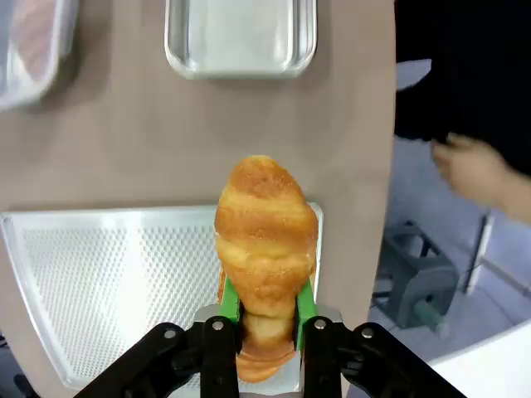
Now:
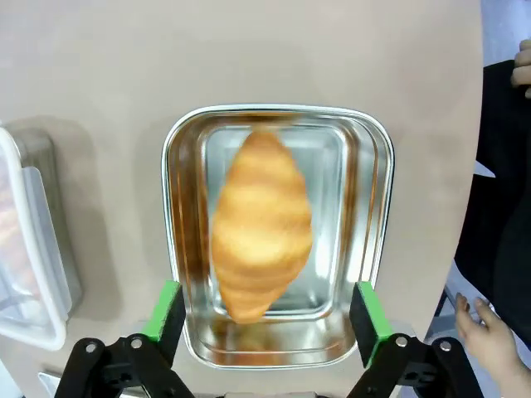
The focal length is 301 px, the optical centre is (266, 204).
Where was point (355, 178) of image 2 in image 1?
out of view
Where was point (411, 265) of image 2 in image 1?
[355, 37]
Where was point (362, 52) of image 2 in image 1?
out of view
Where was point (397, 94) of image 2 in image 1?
out of view
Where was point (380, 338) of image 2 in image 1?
on the gripper
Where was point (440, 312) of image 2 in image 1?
[424, 259]
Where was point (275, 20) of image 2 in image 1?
out of view
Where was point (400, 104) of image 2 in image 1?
out of view
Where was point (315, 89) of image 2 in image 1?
out of view
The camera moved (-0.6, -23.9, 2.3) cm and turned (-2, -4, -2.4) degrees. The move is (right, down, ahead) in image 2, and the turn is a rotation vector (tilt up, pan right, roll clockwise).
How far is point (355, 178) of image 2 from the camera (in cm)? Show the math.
In image 1: out of view, so can't triangulate
Depth by eye ≈ 20.0 cm
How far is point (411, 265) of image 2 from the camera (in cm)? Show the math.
In image 1: (355, 37)
Lens distortion: too large to triangulate
Depth by eye ≈ 24.2 cm
